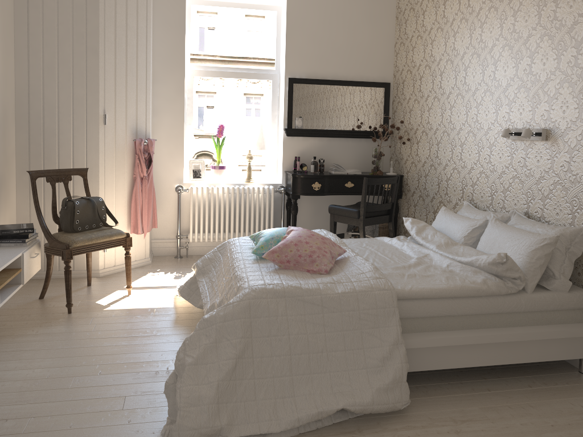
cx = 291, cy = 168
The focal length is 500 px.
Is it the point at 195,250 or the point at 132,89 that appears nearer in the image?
the point at 132,89

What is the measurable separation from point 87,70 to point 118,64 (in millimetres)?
257

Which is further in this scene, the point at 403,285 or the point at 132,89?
the point at 132,89

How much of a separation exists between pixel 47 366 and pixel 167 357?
0.58 meters

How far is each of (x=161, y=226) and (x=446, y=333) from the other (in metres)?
3.10

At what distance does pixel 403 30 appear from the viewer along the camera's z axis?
16.1ft

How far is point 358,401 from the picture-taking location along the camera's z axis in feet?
6.69

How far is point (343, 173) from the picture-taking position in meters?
4.80

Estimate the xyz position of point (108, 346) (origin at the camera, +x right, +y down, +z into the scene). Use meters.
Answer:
(-1.01, 0.98, 2.76)

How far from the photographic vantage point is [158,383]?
2.38 m

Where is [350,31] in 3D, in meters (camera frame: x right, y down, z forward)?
(0.59, -1.36, 4.99)

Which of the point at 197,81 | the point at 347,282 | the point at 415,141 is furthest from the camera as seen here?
the point at 197,81

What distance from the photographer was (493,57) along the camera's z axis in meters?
3.45

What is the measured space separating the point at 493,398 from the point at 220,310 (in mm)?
1335

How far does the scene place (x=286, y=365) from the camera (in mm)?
2110

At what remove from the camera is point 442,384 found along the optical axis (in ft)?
8.01

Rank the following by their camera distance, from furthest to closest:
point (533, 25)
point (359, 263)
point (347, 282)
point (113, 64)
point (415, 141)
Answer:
point (415, 141) → point (113, 64) → point (533, 25) → point (359, 263) → point (347, 282)

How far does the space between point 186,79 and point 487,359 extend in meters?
3.69

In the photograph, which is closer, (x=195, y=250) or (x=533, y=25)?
(x=533, y=25)

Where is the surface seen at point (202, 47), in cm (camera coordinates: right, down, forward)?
(-89, -120, 499)

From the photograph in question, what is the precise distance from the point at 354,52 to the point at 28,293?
3.55 m

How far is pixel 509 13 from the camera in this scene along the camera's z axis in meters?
3.28

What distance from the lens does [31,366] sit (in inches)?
98.8
